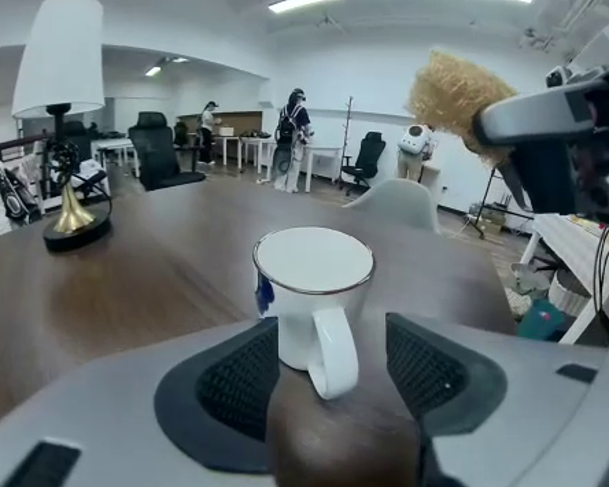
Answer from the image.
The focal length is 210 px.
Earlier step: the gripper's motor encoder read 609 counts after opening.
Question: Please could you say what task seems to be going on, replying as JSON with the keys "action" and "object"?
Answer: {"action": "grasping", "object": "mug"}

Question: Which is farther from the spot the photo was taken from, the spot at (487, 224) or the cup near (310, 292)? Format: JSON
Answer: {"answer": "spot at (487, 224)"}

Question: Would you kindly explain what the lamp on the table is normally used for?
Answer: It is normally used to give light to the area around it.

Question: Let me know the depth of the spot at (261, 143). Give it in cm. Format: JSON
Answer: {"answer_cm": 402}

Question: Quick one: depth of the spot at (328, 152), in cm? Format: JSON
Answer: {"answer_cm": 396}

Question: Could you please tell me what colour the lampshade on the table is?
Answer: The lampshade is white.

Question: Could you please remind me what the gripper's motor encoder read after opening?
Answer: 609 counts

